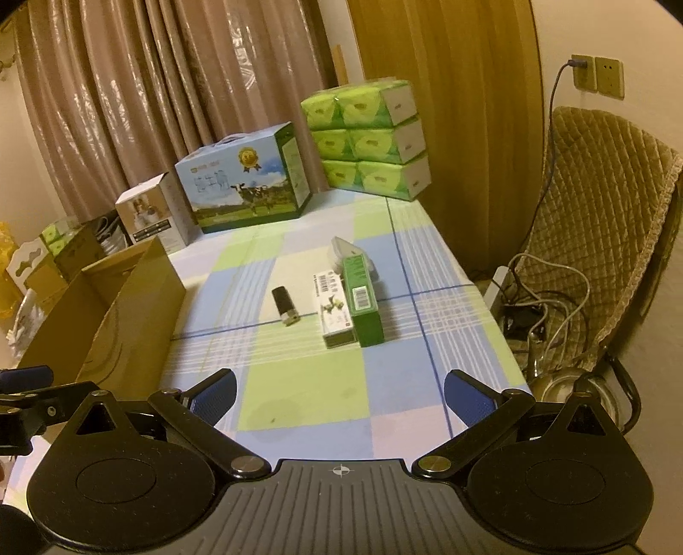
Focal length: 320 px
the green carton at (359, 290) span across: 32mm
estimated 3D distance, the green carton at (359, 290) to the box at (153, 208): 585mm
